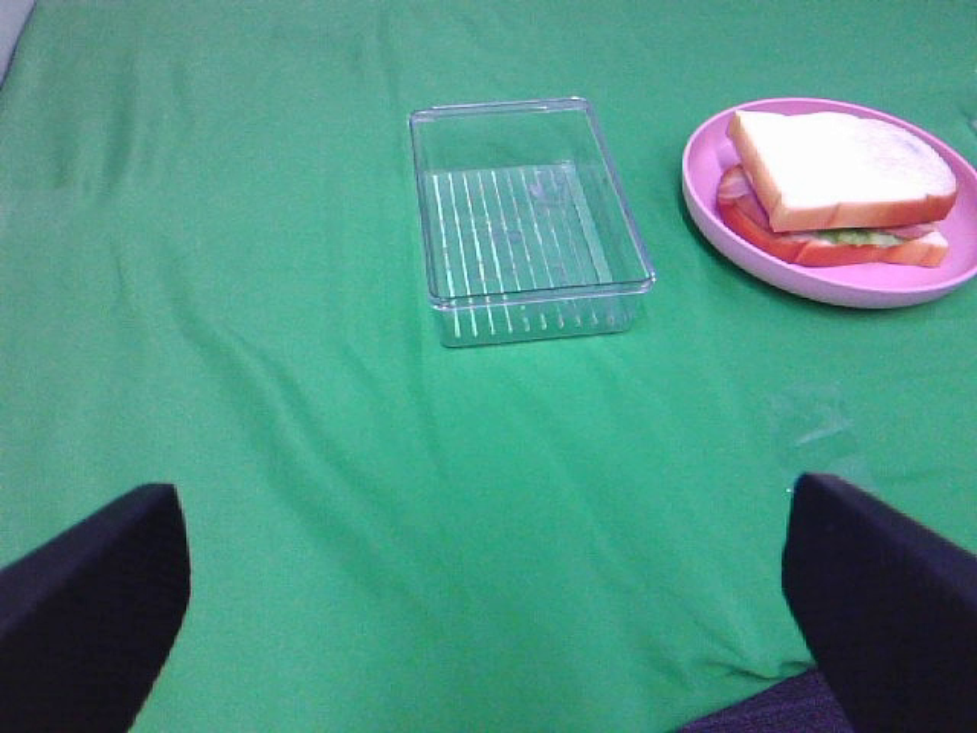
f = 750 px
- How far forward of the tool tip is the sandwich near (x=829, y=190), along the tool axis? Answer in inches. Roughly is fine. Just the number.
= 15
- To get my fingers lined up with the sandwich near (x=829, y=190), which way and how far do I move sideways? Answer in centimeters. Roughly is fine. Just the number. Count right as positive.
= +22
